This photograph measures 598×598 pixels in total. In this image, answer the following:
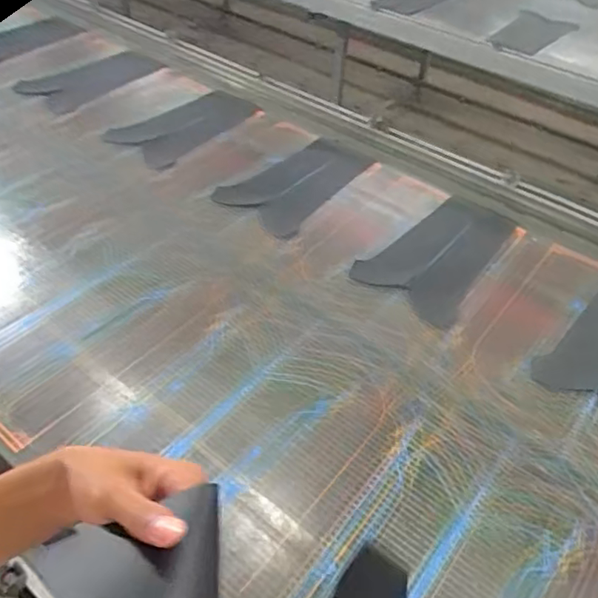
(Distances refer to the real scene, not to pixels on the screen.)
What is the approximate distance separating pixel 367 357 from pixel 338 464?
0.691 ft

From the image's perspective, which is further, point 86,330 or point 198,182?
point 198,182

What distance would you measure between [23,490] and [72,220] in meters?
0.915

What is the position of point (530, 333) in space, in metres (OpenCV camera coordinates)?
(0.424, 0.063, 1.081)

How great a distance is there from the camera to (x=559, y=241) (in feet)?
4.242

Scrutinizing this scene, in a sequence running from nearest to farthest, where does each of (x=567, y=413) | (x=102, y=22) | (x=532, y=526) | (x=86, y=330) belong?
(x=532, y=526) < (x=567, y=413) < (x=86, y=330) < (x=102, y=22)

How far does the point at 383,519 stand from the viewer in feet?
2.722

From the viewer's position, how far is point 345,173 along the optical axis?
139.1 centimetres

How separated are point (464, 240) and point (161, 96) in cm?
102.7

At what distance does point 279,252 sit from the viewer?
1206 mm

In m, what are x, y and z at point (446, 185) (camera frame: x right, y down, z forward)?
(0.346, -0.266, 1.382)

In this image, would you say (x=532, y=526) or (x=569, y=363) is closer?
(x=532, y=526)

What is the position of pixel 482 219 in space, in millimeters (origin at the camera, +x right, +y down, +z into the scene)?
(410, -178, 1320)

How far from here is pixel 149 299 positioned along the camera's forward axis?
1.097 m

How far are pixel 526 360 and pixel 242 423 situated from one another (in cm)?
50.9

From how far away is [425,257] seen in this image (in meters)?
1.226

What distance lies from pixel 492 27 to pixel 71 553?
233.6 cm

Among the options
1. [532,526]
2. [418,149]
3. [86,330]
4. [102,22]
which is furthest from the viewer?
[102,22]

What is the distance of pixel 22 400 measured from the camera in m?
0.947

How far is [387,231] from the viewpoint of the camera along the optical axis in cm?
129.6

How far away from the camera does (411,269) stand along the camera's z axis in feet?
3.974

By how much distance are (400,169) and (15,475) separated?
1162 mm

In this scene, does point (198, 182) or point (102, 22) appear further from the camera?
point (102, 22)
